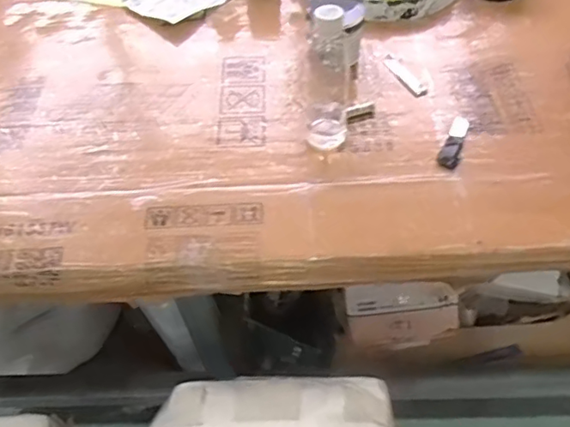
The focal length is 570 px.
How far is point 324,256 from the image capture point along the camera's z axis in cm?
64.4

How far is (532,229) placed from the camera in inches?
25.93

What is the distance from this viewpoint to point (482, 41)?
2.852 feet

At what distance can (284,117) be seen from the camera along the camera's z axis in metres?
0.77

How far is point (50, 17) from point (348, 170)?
0.55m

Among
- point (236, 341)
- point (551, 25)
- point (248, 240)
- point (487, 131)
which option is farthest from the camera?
point (236, 341)

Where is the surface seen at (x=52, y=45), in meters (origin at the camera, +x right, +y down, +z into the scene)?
(-0.353, -0.257, 0.870)

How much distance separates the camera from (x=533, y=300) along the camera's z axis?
3.707ft

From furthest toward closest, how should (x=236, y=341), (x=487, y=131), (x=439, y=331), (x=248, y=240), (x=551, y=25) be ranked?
(x=236, y=341) → (x=439, y=331) → (x=551, y=25) → (x=487, y=131) → (x=248, y=240)

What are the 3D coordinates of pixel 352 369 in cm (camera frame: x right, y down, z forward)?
(12.8, 29.7, 108.6)

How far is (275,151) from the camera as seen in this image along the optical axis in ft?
2.40

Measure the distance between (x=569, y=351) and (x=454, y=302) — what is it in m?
0.29

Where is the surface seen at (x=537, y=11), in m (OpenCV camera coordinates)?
(0.401, -0.321, 0.907)

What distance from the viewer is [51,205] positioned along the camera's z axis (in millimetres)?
681

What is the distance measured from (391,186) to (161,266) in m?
0.29

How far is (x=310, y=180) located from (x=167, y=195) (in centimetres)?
17.3

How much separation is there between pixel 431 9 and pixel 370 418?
0.64 m

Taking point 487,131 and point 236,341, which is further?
point 236,341

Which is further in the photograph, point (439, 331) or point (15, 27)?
point (439, 331)

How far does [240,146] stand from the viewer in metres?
0.74

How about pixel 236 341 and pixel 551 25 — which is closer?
pixel 551 25

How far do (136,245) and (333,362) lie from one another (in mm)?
584

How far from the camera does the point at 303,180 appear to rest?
0.70 metres
